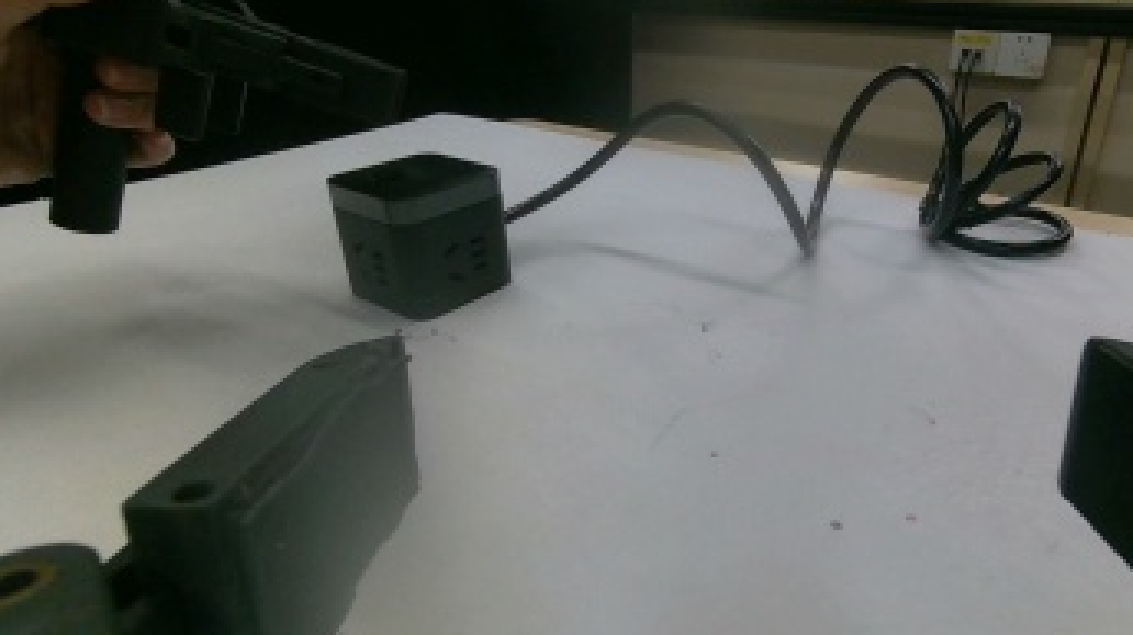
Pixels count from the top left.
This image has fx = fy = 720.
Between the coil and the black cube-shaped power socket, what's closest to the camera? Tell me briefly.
Closer: the black cube-shaped power socket
